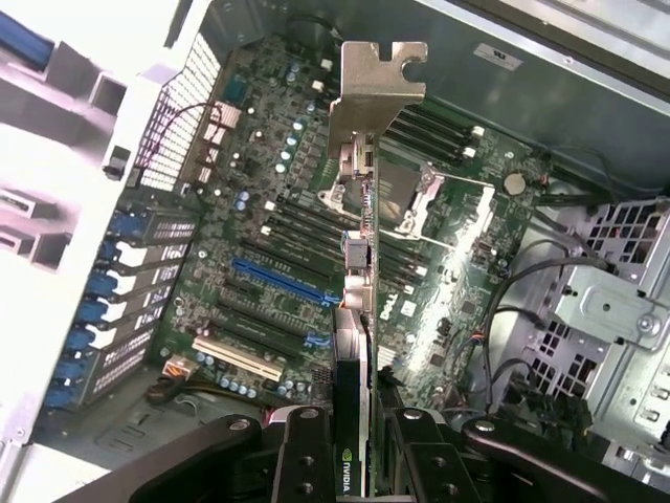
the motherboard near (263,241) distance from viewpoint:
38.2 cm
closest to lens, the drive cage near (618,315) or the spot at pixel (275,260):
The drive cage near (618,315)
distance camera to the bracket near (376,88):
11.6 cm
the spot at pixel (319,441) camera depth:
9.1 cm
the spot at pixel (533,397) depth from viewpoint:
31.5 cm
the spot at pixel (252,144) distance from lens:
37.8 cm
closest to lens, the spot at pixel (54,461) or the spot at pixel (231,77):
The spot at pixel (54,461)
depth to the spot at pixel (265,27):
31.8 cm
